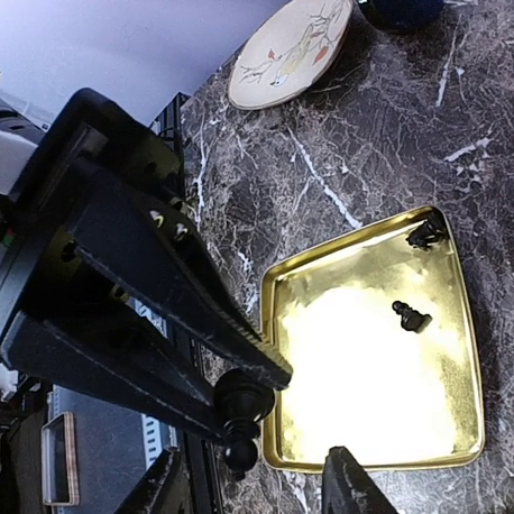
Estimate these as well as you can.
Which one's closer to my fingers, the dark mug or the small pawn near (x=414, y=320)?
small pawn
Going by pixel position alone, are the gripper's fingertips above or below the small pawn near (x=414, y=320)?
below
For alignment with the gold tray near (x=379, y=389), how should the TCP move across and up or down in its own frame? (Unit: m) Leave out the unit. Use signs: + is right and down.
0.087, 0.096
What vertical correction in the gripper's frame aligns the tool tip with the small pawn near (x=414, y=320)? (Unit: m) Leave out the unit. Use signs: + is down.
0.047
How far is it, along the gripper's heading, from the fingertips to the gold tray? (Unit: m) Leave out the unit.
0.128
